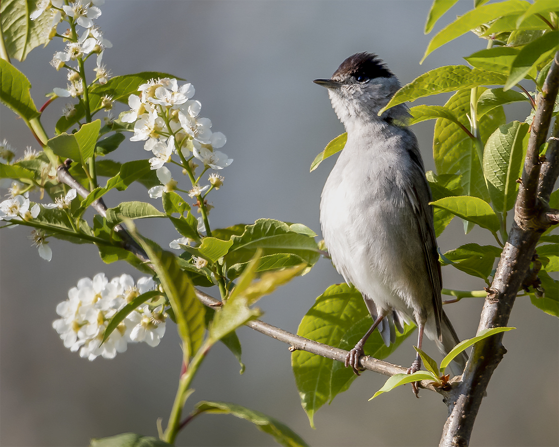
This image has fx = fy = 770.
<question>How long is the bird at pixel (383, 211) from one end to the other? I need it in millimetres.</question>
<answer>Roughly 140 mm</answer>
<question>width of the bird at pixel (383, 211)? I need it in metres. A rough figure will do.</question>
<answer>Roughly 0.05 m</answer>
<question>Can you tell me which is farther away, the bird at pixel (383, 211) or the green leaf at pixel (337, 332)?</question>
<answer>The bird</answer>
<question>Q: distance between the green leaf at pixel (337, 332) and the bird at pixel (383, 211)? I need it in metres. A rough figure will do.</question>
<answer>Roughly 0.07 m</answer>
